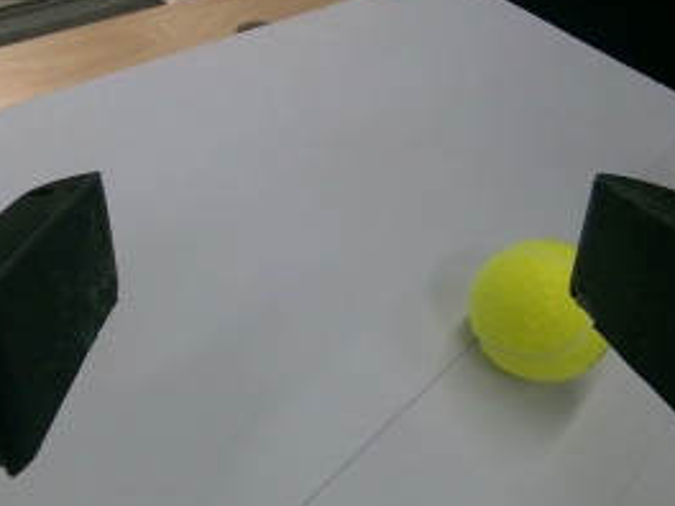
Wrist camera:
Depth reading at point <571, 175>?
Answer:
0.405 m
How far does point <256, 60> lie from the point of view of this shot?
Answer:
0.416 m
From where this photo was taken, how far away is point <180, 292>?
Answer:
0.264 m
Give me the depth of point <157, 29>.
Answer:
0.464 m
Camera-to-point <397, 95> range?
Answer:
0.423 m
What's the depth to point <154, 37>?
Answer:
0.455 m
